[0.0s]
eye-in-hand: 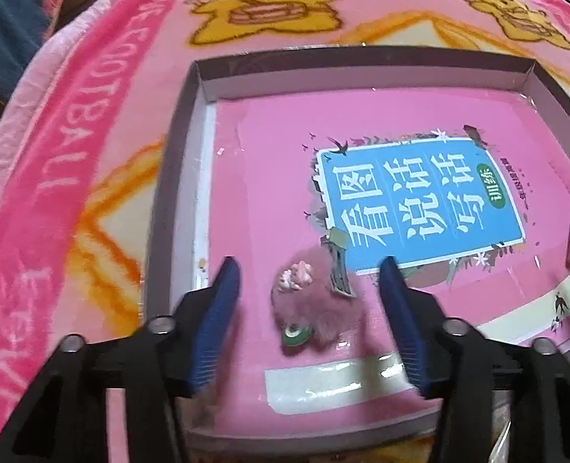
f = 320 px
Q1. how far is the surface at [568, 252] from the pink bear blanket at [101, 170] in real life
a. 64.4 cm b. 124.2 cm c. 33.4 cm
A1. c

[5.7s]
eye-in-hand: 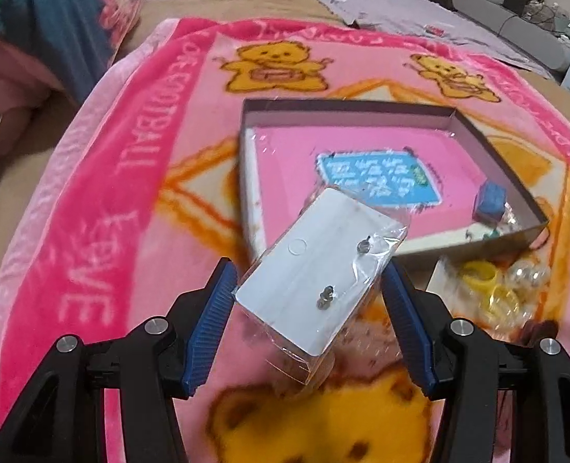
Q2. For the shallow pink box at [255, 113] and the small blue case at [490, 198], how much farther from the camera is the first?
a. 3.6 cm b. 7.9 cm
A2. b

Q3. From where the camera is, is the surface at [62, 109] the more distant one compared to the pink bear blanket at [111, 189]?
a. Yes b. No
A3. a

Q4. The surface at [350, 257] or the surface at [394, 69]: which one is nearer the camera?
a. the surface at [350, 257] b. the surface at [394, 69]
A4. a

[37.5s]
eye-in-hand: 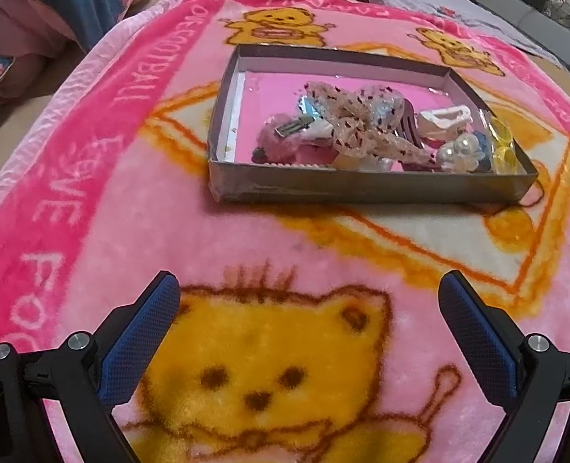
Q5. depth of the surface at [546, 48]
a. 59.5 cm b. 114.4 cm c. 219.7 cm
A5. b

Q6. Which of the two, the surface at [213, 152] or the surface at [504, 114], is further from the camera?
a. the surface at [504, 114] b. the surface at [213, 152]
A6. a

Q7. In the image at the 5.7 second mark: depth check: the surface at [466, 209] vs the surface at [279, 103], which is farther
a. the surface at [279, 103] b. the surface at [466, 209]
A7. a

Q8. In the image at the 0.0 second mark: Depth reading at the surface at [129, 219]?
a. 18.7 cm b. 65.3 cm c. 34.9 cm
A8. a

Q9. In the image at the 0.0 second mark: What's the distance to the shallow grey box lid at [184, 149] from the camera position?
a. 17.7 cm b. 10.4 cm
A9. a

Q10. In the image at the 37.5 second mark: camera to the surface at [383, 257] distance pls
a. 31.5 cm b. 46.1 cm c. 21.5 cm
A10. c

